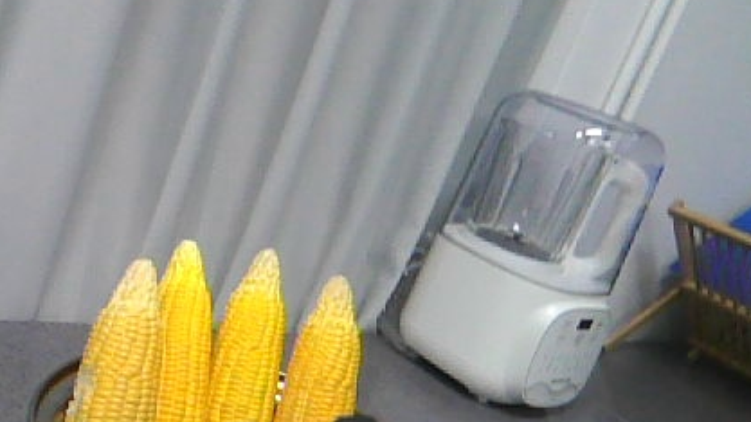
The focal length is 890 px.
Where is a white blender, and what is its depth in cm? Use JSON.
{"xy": [506, 303], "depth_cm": 103.3}
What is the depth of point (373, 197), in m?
1.048
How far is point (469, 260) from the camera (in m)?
1.063
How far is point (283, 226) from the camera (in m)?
1.017
